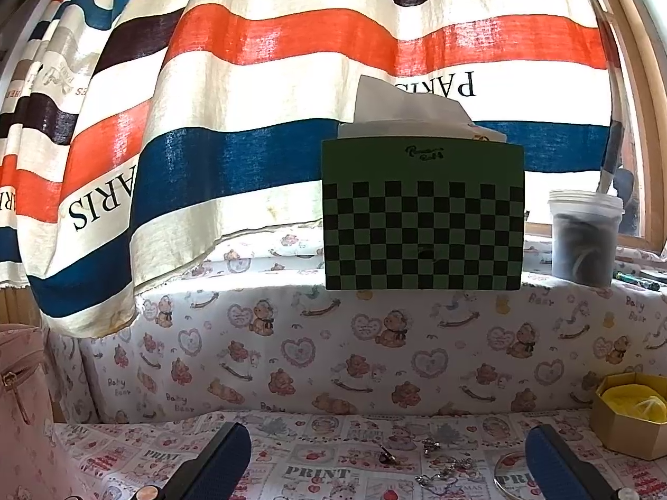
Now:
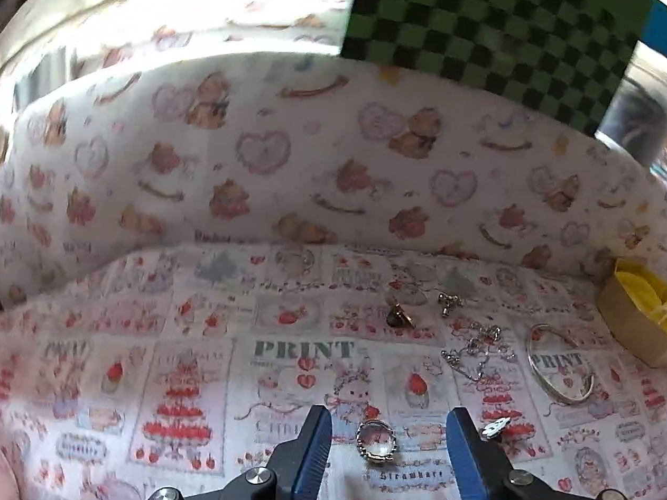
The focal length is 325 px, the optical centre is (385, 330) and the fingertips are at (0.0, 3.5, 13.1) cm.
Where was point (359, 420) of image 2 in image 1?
out of view
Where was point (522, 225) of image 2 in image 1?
[498, 378]
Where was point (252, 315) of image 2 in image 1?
[289, 453]
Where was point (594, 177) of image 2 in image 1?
[546, 318]
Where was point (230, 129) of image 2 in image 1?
[276, 336]
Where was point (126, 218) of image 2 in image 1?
[213, 387]
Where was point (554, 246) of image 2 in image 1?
[535, 388]
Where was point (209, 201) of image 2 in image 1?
[268, 383]
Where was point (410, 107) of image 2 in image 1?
[383, 312]
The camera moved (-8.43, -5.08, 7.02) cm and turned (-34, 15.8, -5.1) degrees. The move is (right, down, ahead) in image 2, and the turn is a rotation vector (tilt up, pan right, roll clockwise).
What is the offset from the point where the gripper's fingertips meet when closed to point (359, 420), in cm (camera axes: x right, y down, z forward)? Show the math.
Same point in image 1: out of view, so can't triangulate
Depth by eye ~ 15.0 cm
Right of the camera = (x - centre x) * depth / focal length = (359 - 385) * 15.0 / 325 = -1.2 cm
Down from the camera = (y - centre y) * depth / focal length = (420 - 330) * 15.0 / 325 = 4.2 cm
Offset = (right, down, depth) - fingertips = (-1.2, 4.2, 15.0) - (0.0, 3.5, 13.1) = (-1.2, 0.7, 1.9) cm
Would the fingertips close on that exact spot? no
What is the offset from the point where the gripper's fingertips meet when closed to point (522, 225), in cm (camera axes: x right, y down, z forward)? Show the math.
Same point in image 1: (498, 378)
Lens distortion: too large to triangulate
Depth by eye ~ 24.2 cm
Right of the camera ~ 11.4 cm
Down from the camera ~ -8.7 cm
Offset = (right, down, depth) - fingertips = (11.4, -8.7, 24.2) - (0.0, 3.5, 13.1) = (11.4, -12.2, 11.1) cm
Would the fingertips close on that exact spot? no
